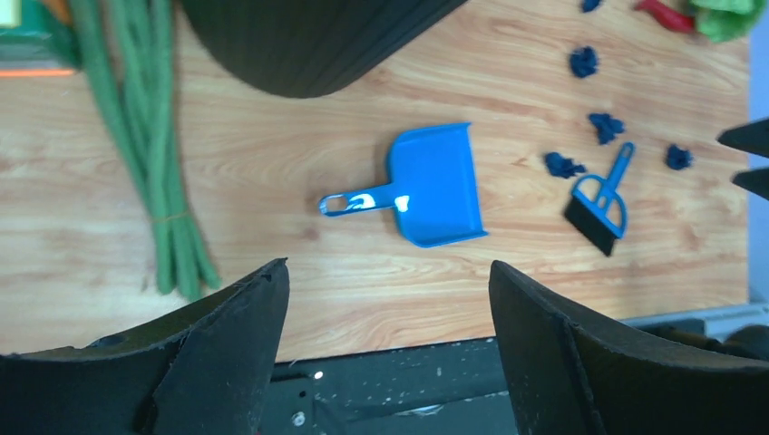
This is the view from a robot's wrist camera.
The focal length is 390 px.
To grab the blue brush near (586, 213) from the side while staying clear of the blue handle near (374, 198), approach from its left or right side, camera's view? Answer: right
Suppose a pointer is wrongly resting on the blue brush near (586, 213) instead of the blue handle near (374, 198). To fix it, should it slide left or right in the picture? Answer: left
